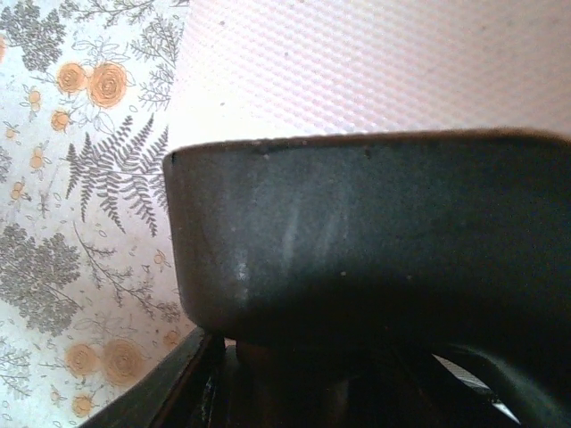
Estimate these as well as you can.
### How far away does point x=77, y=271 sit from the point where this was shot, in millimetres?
301 millimetres

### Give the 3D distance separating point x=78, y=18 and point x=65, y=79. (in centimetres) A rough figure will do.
6 centimetres

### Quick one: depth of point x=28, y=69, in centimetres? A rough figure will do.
32 centimetres

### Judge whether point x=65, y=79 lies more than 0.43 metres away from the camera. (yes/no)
no

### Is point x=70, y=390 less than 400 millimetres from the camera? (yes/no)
yes

